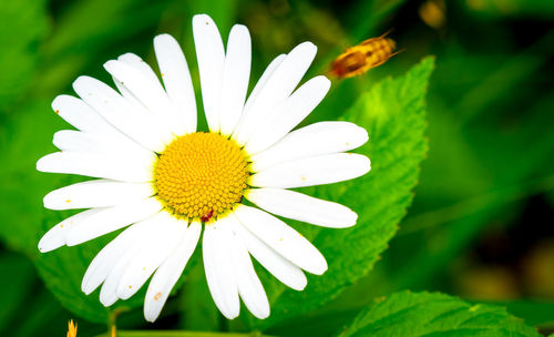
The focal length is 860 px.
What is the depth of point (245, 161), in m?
0.139
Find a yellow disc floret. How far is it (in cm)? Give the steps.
Pixel: (201, 175)
Edge pixels: (155, 187), (246, 162)
Size in the image = √((246 − 155)² + (187 − 162)²) = 94 px
Actual size ≈ 1.5 cm
Depth = focal length × actual size ÷ size in the image = 860 × 1.5 ÷ 94 = 13.7 cm
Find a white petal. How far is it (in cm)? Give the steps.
Pixel: (313, 171)
Edge pixels: (249, 181), (369, 162)
Size in the image = √((369 − 249)² + (181 − 162)²) = 121 px
Actual size ≈ 1.8 cm
Depth = focal length × actual size ÷ size in the image = 860 × 1.8 ÷ 121 = 12.8 cm
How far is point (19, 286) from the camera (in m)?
0.193
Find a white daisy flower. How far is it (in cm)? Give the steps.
Pixel: (199, 171)
Edge pixels: (47, 204), (366, 138)
Size in the image = √((366 − 47)² + (204 − 138)²) = 326 px
Actual size ≈ 5.1 cm
Depth = focal length × actual size ÷ size in the image = 860 × 5.1 ÷ 326 = 13.5 cm
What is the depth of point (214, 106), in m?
0.142
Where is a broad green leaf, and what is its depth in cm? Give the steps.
Pixel: (369, 191)
Edge pixels: (269, 326), (431, 58)
Size in the image = √((431 − 269)² + (326 − 58)²) = 313 px
Actual size ≈ 5.1 cm
Depth = focal length × actual size ÷ size in the image = 860 × 5.1 ÷ 313 = 14.0 cm
